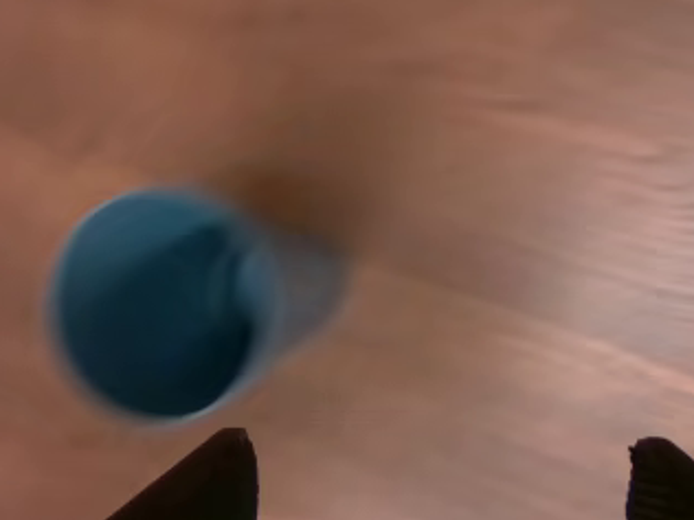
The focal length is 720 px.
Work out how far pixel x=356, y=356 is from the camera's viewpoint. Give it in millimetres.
437

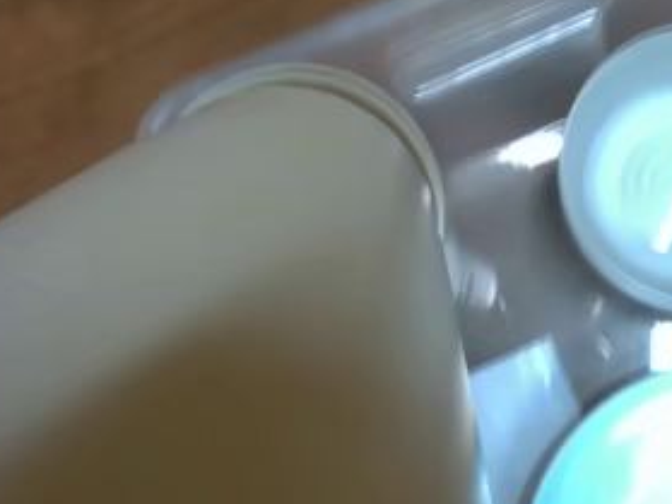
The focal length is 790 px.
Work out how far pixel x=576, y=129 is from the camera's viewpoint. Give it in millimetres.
337

